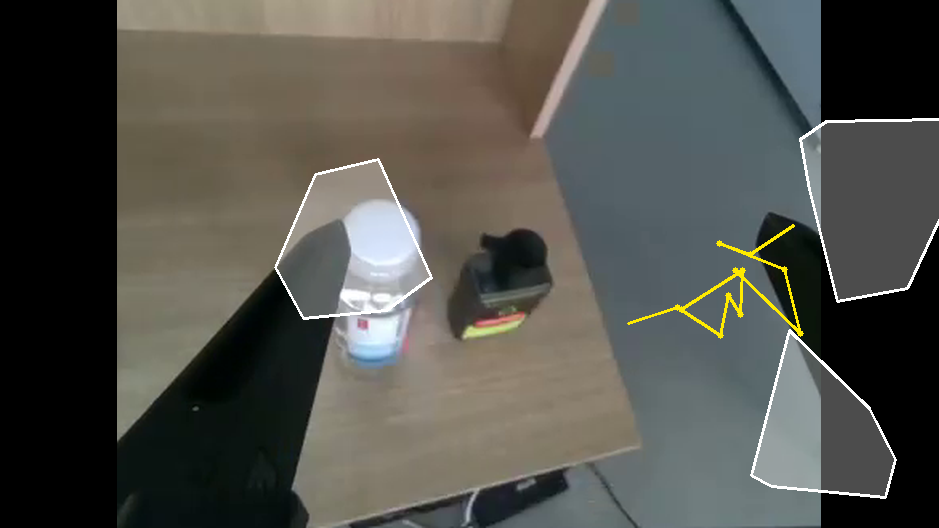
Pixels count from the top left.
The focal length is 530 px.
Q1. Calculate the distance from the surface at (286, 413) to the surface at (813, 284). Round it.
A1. about 10 cm

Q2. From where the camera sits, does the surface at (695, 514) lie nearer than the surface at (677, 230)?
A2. yes

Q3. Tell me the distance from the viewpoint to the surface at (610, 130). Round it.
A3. about 158 cm

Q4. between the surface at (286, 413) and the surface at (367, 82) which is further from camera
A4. the surface at (367, 82)

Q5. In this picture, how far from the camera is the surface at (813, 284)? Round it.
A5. about 10 cm

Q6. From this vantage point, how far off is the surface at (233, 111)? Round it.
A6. about 51 cm

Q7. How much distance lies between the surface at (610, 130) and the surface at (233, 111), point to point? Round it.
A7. about 129 cm

